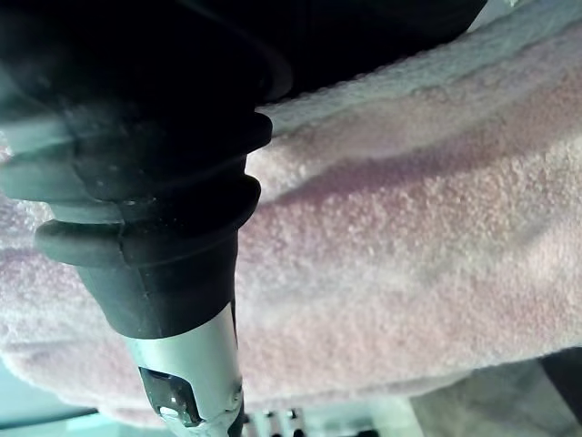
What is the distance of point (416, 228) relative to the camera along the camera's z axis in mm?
110

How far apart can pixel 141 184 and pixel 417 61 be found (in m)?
0.08

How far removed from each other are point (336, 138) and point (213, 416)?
0.09 meters

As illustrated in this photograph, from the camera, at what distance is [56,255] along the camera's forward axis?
2.21 inches

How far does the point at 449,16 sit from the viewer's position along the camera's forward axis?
7.0 cm

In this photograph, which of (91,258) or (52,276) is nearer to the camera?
(91,258)

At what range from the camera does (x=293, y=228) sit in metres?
0.11

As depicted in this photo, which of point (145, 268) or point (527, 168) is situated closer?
point (145, 268)

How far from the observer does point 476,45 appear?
78mm

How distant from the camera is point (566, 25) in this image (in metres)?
0.07

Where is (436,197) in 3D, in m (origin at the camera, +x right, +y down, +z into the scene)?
(0.058, -0.012, 0.105)

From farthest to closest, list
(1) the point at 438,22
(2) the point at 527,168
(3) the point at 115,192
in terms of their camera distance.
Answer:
(2) the point at 527,168
(1) the point at 438,22
(3) the point at 115,192

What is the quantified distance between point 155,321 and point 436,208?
0.338 ft

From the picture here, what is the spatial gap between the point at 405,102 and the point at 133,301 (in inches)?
3.62

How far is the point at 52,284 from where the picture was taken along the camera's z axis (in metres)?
0.12

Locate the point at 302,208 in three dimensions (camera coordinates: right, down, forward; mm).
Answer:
(7, -8, 108)

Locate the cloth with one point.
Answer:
(409, 256)

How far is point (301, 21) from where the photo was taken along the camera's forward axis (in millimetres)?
75
